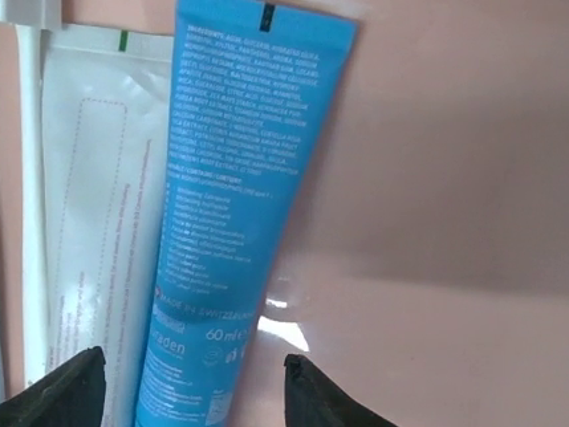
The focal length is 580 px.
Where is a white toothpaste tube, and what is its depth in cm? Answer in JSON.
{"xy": [106, 66], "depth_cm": 16.5}
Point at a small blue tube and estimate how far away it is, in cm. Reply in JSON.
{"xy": [259, 56], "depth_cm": 14.6}
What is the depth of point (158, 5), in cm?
15.9
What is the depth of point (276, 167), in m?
0.154
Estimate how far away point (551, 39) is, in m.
0.140
